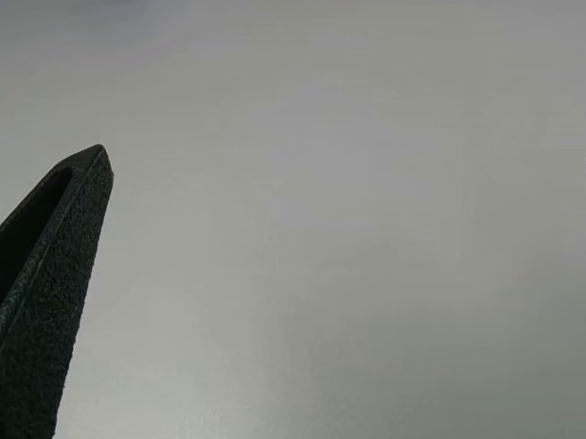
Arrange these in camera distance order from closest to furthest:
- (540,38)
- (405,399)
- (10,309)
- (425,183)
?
(10,309)
(405,399)
(425,183)
(540,38)

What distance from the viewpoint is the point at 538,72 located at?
33.6 centimetres

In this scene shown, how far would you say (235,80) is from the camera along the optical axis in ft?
1.239

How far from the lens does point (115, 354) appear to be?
0.836ft

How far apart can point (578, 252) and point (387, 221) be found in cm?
8.1

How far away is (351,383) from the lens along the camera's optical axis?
0.229m

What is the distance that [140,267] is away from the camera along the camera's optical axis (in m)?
0.285

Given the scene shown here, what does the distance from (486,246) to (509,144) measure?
2.70 inches

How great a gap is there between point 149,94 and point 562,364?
28.1 cm

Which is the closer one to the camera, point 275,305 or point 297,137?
point 275,305

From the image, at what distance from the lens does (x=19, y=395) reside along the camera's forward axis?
3.22 inches

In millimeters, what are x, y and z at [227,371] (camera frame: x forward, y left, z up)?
(241, 25, -58)

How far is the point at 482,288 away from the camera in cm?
24.7

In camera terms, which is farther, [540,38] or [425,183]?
[540,38]

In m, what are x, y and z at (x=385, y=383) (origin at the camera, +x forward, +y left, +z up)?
(0.227, -0.034, -0.060)

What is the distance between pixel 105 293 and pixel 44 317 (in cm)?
19.5

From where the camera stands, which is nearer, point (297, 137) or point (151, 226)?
point (151, 226)

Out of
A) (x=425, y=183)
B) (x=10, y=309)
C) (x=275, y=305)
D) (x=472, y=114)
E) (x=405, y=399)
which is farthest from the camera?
(x=472, y=114)

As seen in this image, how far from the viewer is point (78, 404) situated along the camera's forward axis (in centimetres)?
24.2

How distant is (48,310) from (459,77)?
0.301m

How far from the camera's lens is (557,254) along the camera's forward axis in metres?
0.253

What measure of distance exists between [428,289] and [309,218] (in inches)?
2.66

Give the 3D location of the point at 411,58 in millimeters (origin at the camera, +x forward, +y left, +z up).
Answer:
(366, -72, 99)
